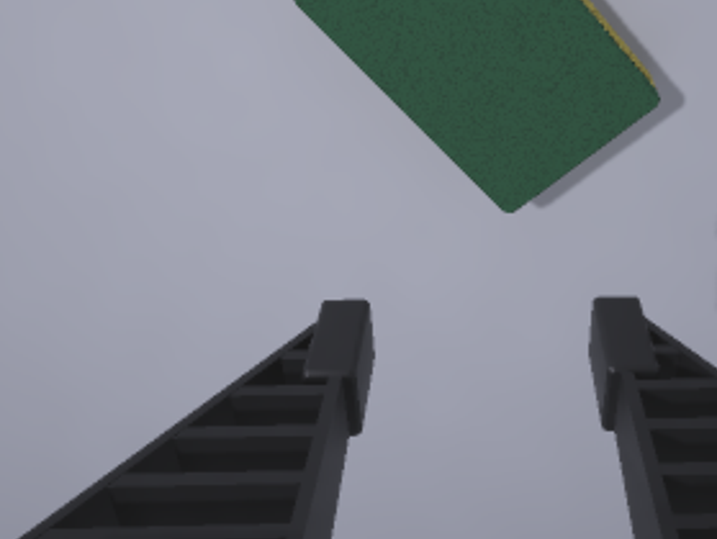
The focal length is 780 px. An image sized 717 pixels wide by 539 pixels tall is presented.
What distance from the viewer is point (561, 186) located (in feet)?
0.986

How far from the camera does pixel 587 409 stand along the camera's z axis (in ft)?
1.191

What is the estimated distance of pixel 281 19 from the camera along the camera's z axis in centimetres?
28.5

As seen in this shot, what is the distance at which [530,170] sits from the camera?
0.272 m

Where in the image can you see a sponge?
(479,32)

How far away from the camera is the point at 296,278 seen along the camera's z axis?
35.0 centimetres

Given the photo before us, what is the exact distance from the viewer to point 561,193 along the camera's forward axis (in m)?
0.302

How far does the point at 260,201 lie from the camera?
0.331 m
